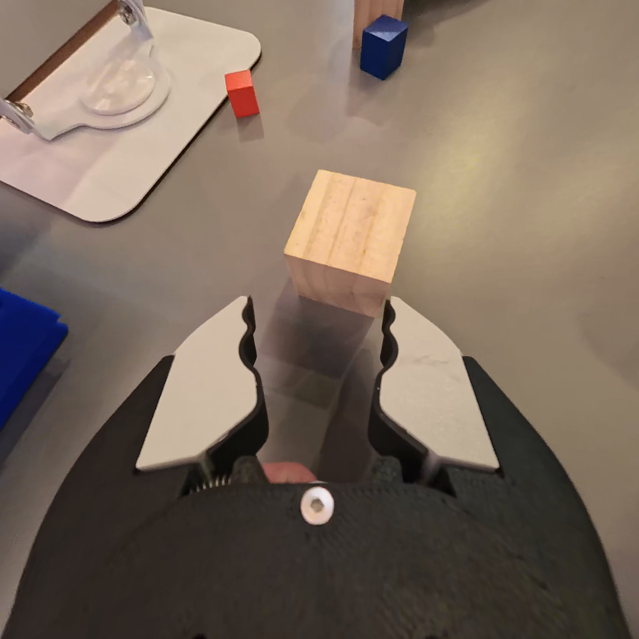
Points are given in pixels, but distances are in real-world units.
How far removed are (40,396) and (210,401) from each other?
0.531 feet

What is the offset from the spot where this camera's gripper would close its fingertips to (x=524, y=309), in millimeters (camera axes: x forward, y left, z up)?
(16, -121, -5)

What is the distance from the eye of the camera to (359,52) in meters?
0.237

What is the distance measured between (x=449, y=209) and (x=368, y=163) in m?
0.068

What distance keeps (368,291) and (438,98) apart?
7.79 inches

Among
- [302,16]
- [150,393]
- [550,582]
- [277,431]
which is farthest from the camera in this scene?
[302,16]

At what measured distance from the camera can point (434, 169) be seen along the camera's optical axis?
0.194m

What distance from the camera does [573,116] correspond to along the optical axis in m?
0.201

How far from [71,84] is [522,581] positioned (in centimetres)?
40.4

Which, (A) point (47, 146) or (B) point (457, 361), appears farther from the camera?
(A) point (47, 146)

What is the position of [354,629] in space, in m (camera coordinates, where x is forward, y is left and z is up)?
(0.037, -0.005, -0.043)

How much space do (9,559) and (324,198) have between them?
0.238 meters

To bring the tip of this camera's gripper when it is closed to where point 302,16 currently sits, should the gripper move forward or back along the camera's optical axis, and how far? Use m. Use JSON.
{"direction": "forward", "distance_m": 0.116}

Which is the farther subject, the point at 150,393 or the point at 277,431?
the point at 277,431

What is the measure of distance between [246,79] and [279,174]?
0.079m

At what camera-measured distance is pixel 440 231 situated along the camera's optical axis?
0.178 m

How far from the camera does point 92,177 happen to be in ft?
0.672

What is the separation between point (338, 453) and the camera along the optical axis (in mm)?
141

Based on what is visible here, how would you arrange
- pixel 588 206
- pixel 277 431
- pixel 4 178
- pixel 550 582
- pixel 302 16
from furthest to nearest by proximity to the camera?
pixel 302 16 > pixel 4 178 > pixel 588 206 > pixel 277 431 > pixel 550 582

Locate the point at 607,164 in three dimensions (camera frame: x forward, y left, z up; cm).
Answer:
(18.6, -20.0, 10.8)

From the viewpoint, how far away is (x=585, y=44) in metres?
0.223

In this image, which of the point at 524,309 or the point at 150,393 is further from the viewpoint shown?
the point at 524,309

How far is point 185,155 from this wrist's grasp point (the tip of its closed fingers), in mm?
174

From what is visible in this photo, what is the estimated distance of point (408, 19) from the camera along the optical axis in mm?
248

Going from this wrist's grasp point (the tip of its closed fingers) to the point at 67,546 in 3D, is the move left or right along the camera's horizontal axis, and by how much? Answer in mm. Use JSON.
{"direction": "left", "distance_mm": 44}

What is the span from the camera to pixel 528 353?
151mm

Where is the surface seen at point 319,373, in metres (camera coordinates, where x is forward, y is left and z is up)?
(0.154, 0.000, -0.031)
